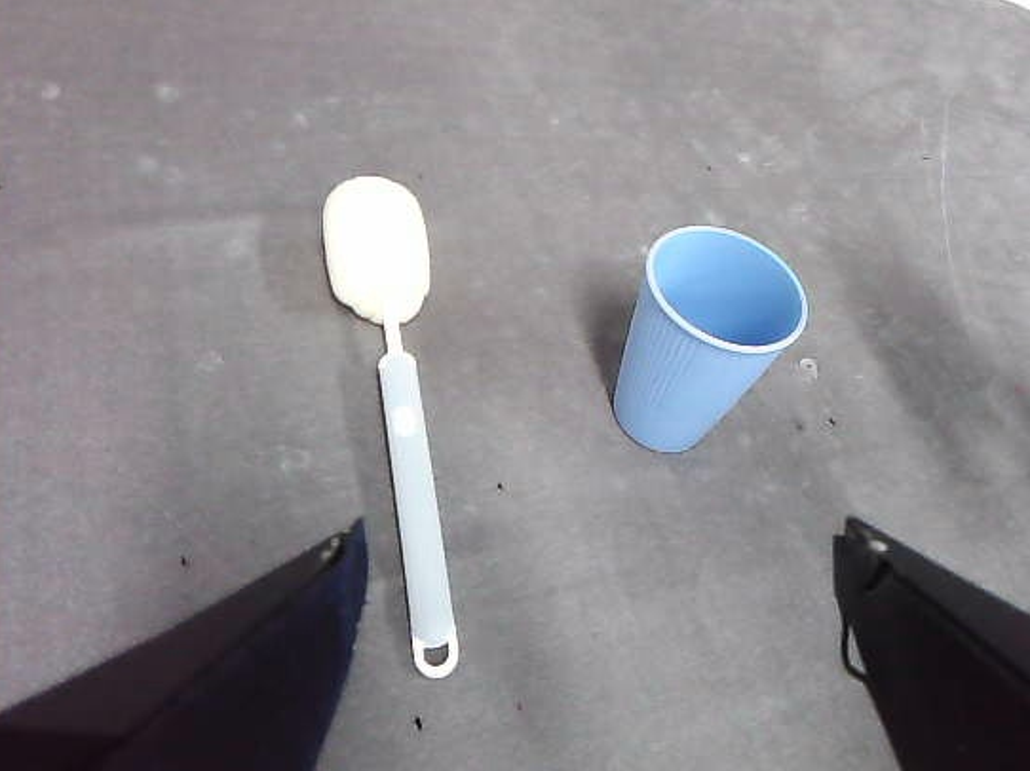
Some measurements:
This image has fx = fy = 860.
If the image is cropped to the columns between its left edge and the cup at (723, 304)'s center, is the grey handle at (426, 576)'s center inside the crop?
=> Yes
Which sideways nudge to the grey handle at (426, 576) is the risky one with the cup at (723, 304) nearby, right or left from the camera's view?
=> Right
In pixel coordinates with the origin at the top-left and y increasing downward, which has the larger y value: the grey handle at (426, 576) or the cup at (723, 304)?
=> The grey handle
